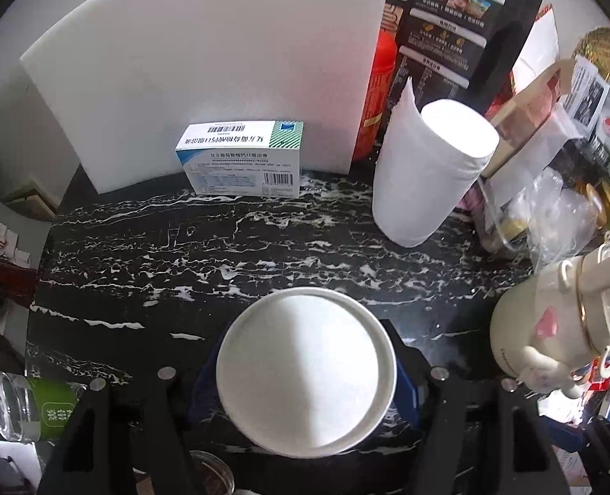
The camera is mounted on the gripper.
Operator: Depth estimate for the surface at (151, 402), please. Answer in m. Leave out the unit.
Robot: 0.06
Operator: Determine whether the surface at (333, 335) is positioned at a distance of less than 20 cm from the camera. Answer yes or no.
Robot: yes
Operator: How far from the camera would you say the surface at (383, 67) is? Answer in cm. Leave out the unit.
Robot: 18
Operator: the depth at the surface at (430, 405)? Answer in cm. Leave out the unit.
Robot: 6
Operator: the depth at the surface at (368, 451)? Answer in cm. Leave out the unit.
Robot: 16
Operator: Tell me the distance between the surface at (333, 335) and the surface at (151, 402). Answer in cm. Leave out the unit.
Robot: 6
